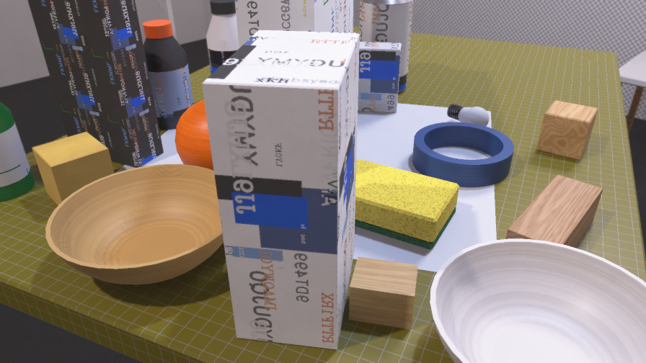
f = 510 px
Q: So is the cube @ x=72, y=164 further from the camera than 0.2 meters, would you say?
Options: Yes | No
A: Yes
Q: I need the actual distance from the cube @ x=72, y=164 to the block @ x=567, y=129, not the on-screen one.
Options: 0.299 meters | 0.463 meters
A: 0.463 meters
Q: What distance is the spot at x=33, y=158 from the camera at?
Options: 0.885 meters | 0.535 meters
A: 0.535 meters
